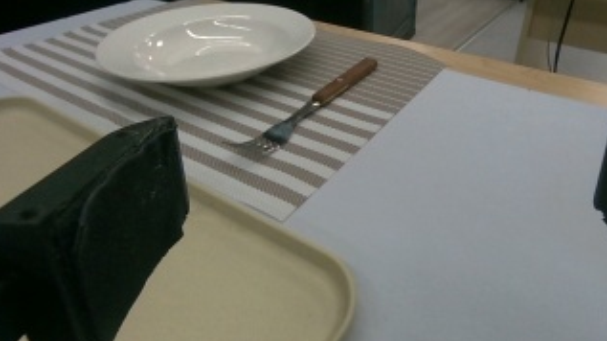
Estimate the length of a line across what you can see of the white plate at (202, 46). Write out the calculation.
True span ≈ 20.4 cm
Edge pixels: (100, 45), (307, 45)
Span in the image = 307 - 100 = 207 px
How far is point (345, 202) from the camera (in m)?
0.27
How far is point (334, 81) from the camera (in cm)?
39.5
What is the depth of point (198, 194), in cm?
26.5
